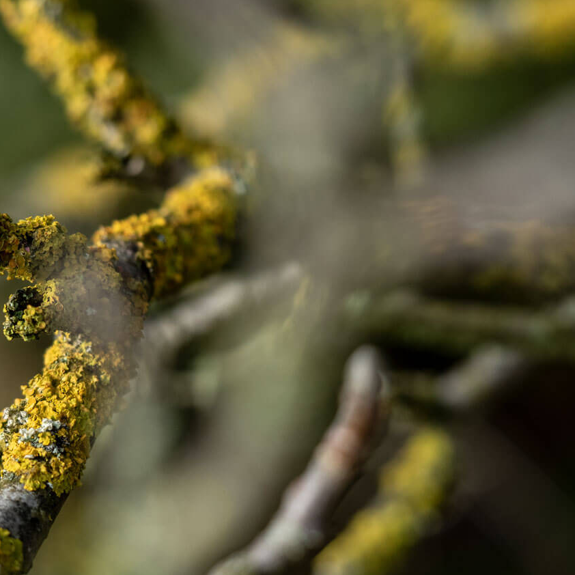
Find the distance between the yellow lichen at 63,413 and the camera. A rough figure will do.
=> Approximately 123 mm
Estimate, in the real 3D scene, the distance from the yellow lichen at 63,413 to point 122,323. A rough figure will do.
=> Approximately 15 mm
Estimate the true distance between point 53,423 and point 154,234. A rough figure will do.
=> Approximately 39 mm
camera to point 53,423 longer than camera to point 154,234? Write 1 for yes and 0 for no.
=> 0
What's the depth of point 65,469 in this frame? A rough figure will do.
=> Approximately 120 mm
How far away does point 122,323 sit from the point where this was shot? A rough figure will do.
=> Approximately 132 mm
